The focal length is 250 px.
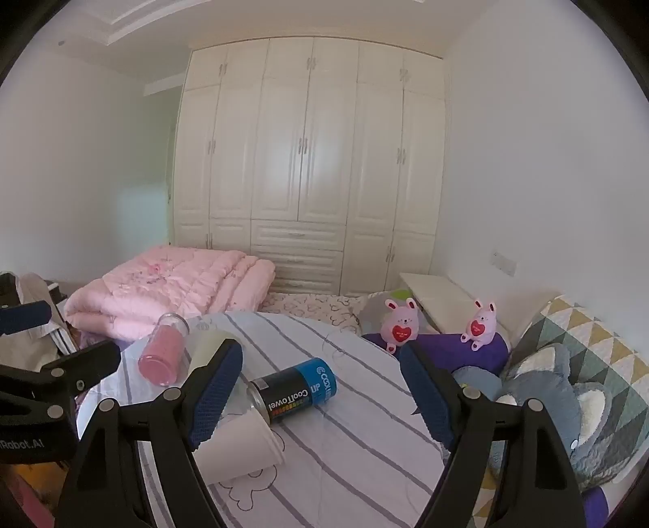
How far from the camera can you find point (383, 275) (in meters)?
2.135

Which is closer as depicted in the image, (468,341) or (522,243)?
(468,341)

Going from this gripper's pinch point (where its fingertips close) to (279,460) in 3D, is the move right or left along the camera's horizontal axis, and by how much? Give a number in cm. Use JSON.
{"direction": "left", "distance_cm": 4.3}

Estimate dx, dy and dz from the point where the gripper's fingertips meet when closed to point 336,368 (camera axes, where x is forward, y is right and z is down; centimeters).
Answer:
(28.5, 2.8, 12.0)

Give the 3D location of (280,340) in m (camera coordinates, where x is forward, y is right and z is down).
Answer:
(0.481, -0.076, 0.123)

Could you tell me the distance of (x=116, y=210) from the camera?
7.234 ft

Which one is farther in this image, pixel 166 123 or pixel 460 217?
pixel 166 123

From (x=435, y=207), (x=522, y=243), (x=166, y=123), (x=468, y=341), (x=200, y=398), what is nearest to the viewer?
(x=200, y=398)

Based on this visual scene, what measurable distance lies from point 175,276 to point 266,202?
1.085m

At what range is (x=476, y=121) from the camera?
4.020ft

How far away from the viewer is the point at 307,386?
0.303 metres

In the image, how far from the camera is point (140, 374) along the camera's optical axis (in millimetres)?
320

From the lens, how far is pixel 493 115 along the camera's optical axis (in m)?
1.025

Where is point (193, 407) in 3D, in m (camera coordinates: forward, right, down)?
(0.067, -0.042, 0.042)

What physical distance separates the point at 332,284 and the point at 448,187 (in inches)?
50.76

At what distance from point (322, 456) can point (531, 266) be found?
1198mm

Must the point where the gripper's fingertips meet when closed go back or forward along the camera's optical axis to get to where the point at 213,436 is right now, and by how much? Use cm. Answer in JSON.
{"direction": "forward", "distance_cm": 7.6}

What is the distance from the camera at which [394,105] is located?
1.661m

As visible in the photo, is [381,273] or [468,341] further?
[381,273]

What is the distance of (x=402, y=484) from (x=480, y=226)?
155.7 cm

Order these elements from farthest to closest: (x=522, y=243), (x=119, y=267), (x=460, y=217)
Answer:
(x=460, y=217)
(x=119, y=267)
(x=522, y=243)

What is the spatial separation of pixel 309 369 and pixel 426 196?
200.1 centimetres

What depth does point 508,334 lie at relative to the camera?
2.557 ft

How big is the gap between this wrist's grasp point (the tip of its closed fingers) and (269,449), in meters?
0.167

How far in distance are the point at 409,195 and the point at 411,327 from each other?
61.04 inches

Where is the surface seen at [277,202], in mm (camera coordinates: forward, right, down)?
(1972, -344, -620)

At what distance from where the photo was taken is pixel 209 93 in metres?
1.621
